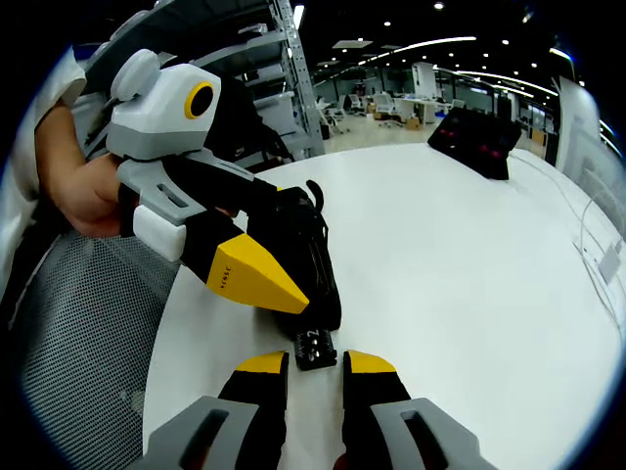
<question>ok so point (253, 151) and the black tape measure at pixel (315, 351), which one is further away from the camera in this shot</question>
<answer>Point (253, 151)</answer>
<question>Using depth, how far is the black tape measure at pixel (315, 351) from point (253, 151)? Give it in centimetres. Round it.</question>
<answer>Approx. 89 cm</answer>
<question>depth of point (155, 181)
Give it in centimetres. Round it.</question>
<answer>Approx. 8 cm</answer>
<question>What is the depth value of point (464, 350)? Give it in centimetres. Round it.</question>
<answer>Approx. 11 cm</answer>
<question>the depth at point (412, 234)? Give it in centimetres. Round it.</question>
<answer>Approx. 20 cm</answer>
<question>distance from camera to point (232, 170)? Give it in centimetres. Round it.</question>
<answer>Approx. 15 cm</answer>
